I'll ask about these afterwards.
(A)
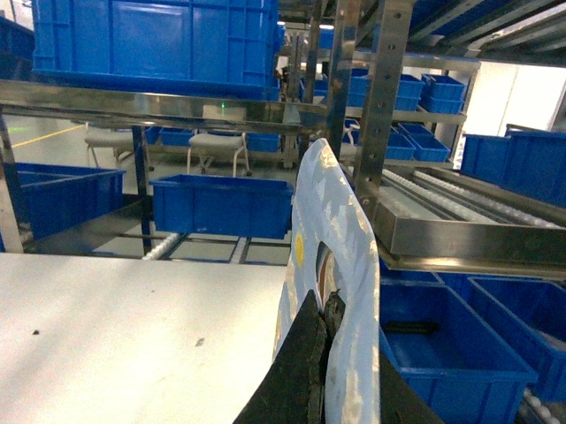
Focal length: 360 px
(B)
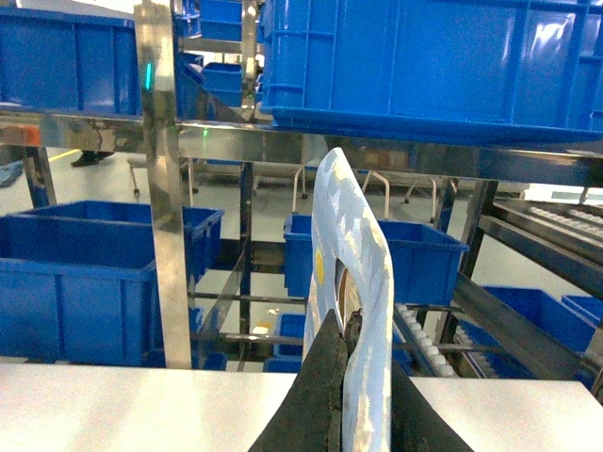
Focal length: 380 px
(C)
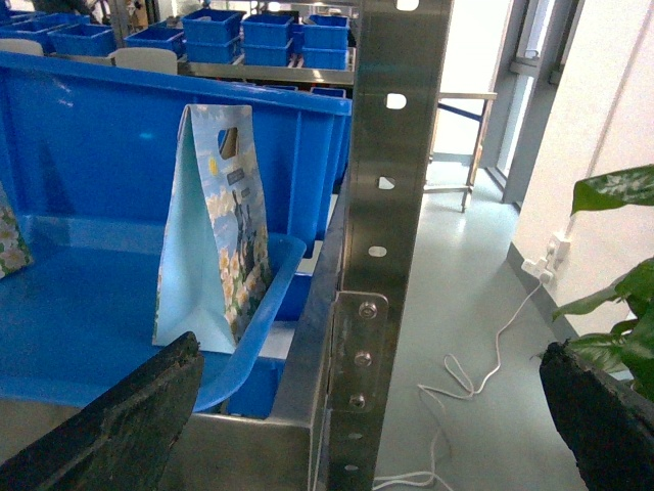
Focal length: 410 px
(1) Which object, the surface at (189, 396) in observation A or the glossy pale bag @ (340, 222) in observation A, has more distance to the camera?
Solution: surface at (189, 396) in observation A
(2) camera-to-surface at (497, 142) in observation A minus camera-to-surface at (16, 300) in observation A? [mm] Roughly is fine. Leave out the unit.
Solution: 574
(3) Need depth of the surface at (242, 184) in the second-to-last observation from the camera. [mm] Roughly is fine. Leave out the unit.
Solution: 1143
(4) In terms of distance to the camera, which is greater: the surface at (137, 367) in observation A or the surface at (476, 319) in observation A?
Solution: surface at (476, 319) in observation A
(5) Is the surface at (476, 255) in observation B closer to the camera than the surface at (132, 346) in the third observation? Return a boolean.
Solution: False
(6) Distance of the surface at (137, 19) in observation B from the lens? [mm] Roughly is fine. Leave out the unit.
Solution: 380
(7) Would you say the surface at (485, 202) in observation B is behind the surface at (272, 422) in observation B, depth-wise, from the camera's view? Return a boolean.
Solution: True
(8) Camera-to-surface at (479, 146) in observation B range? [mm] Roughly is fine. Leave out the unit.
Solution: 464
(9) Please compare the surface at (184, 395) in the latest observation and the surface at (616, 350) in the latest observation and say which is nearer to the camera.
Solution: surface at (184, 395) in the latest observation
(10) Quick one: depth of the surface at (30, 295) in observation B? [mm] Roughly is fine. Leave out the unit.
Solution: 587
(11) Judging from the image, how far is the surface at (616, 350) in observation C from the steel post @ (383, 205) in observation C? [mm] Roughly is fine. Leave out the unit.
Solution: 869
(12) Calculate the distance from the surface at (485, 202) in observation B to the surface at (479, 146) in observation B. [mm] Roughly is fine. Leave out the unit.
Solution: 741
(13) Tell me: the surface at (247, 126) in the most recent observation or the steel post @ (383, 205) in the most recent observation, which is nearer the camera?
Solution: steel post @ (383, 205) in the most recent observation
